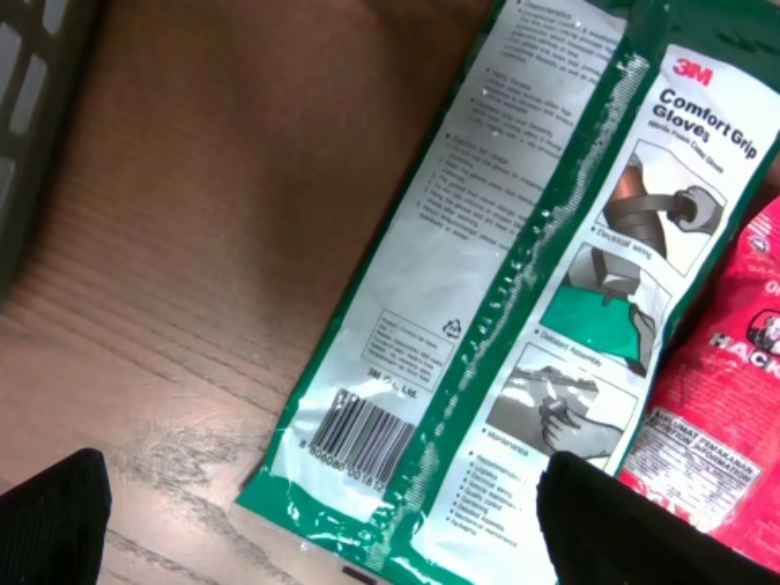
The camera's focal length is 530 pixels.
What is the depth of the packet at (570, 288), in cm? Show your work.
Actual size ~ 12.6 cm
Edge pixels: (398, 200), (667, 338)
Apparent size = sqrt((667 - 398)**2 + (338 - 200)**2) = 302 px
Distance from the camera = focal length * actual size / apparent size = 530 * 12.6 / 302 = 22.1 cm
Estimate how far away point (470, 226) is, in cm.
22.1
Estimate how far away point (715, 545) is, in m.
0.062
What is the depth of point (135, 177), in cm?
23.0
